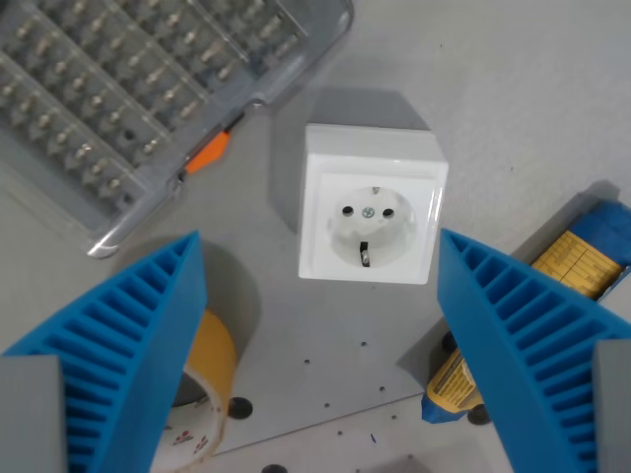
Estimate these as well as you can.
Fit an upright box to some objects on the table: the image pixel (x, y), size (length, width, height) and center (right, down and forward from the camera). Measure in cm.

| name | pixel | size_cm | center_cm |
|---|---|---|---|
| white power socket | [373, 197] | [6.1, 6.0, 5.0] | [2.4, -1.8, 28.4] |

